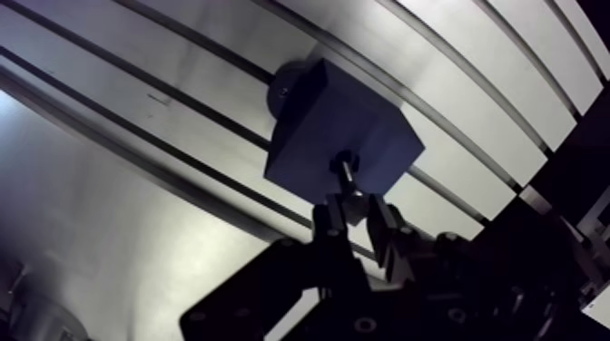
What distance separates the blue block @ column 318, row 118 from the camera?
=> 20.0cm or so.
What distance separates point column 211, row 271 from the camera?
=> 35.3cm or so.
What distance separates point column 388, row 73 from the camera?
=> 25.2cm or so.
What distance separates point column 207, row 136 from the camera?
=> 28.7cm or so.
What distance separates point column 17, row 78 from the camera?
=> 25.9cm or so.
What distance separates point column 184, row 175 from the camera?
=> 31.1cm or so.
